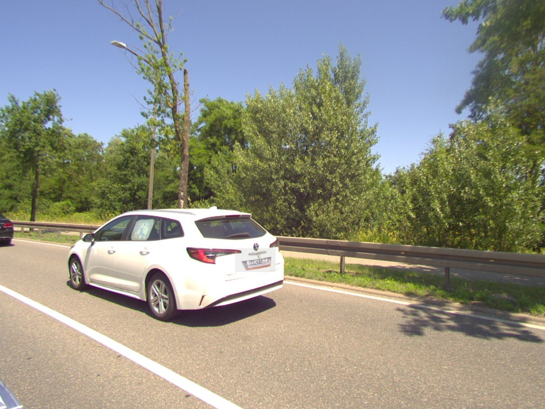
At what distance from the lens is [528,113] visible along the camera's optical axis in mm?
16214

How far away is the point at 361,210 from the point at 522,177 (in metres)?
5.38

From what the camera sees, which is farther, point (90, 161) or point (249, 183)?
point (90, 161)

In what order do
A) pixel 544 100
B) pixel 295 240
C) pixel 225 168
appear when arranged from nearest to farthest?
pixel 295 240
pixel 544 100
pixel 225 168

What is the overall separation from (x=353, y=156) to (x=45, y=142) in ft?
51.9

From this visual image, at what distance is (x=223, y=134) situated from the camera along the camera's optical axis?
27.1 m

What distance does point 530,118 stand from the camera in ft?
51.0

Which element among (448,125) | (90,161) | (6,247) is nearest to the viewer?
(6,247)

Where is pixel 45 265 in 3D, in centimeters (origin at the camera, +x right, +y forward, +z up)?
(-599, 910, -155)

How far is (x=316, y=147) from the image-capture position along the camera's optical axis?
15213 millimetres

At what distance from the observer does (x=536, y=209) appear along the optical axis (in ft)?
33.7

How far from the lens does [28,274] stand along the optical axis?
778 centimetres

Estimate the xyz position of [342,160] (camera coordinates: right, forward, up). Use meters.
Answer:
(2.77, 13.86, 1.70)

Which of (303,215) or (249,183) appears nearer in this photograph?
(303,215)

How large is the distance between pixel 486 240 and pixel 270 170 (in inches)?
311

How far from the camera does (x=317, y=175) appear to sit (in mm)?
13396

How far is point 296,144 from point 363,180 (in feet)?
10.1

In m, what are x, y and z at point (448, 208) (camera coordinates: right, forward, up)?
(6.32, 12.71, -0.14)

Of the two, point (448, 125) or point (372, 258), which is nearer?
point (372, 258)

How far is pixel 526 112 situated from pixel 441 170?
7471 millimetres

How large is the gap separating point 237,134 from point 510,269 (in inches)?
889

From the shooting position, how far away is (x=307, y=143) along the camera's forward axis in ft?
46.2

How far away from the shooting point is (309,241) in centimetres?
465
